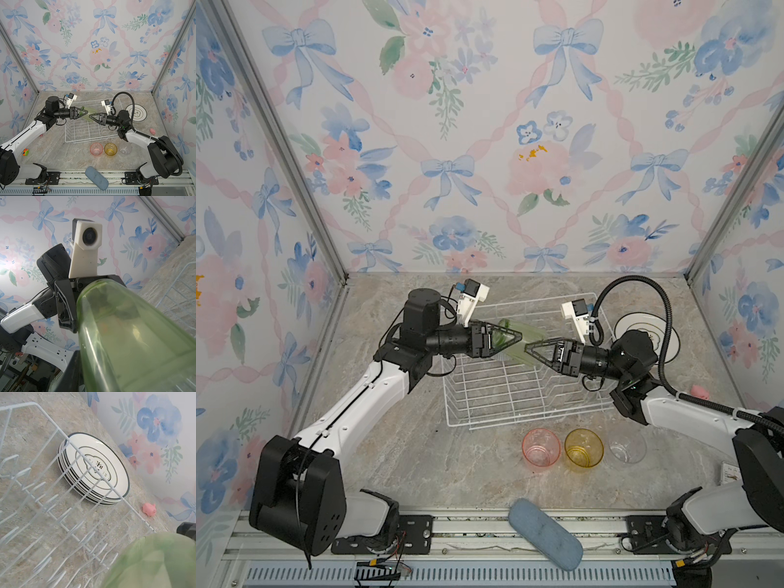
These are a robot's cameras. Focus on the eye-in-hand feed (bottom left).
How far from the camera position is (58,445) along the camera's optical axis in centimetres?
57.2

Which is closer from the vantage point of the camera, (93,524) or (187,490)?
(93,524)

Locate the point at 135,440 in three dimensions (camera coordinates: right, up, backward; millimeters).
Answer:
(133, 157, -767)

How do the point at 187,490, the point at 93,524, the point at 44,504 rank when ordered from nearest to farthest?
the point at 44,504
the point at 93,524
the point at 187,490

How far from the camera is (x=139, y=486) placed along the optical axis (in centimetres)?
69.7

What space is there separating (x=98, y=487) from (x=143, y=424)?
32.5cm

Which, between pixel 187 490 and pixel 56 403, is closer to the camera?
pixel 56 403

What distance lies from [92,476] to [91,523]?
10.6cm

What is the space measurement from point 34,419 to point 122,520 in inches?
11.57

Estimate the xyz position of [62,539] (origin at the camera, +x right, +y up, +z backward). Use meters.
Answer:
(-0.059, -0.086, -0.427)

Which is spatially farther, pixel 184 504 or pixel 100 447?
pixel 184 504

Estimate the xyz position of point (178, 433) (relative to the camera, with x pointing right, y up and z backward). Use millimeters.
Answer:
(253, 168, -676)

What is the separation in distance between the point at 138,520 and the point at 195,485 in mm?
246

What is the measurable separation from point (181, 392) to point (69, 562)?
21.34 inches

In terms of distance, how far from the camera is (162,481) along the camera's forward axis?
75.0 centimetres

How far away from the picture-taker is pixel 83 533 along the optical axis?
0.47m

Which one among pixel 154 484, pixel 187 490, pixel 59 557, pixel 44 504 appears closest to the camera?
pixel 59 557

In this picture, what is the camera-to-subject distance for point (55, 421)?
2.027 feet

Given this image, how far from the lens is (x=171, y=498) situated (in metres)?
0.74

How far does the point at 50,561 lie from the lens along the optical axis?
0.39 meters

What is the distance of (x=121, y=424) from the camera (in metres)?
0.78

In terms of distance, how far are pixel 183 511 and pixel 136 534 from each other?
264 mm

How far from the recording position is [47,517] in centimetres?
44.0
